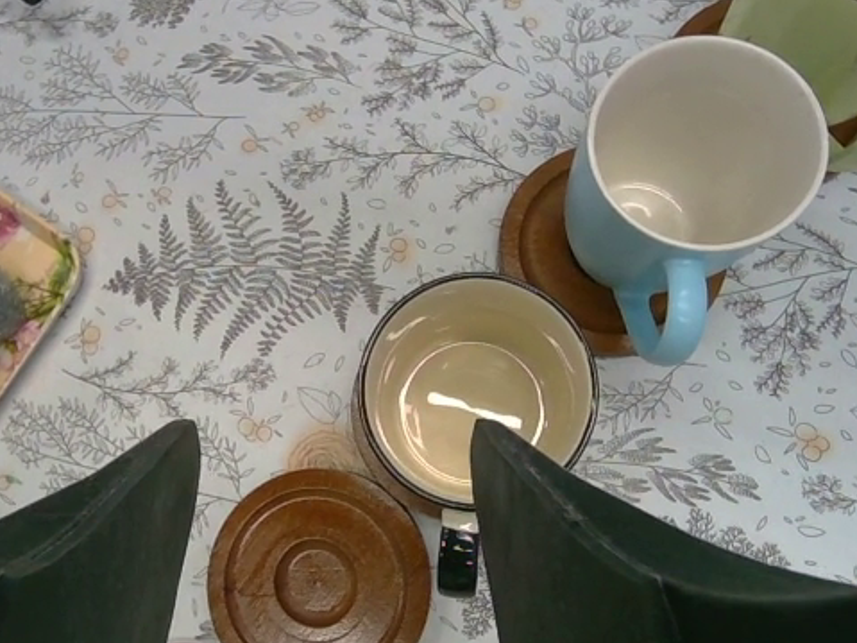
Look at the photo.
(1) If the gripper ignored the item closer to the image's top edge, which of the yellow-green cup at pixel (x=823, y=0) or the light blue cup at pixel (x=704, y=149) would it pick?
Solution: the light blue cup
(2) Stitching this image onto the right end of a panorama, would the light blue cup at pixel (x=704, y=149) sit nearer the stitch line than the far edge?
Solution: no
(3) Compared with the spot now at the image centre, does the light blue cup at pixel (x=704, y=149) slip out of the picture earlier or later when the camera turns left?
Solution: earlier
